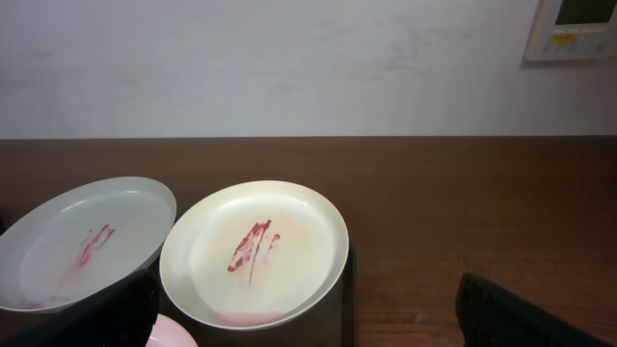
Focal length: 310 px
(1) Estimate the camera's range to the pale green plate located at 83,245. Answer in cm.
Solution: around 34.9cm
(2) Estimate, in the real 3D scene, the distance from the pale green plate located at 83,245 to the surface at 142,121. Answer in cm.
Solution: around 35.1cm
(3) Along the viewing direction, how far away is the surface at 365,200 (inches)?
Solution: around 17.0in
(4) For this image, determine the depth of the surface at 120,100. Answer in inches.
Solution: around 24.2in
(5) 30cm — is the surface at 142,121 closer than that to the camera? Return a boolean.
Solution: false
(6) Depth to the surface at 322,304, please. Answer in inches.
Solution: around 11.2in
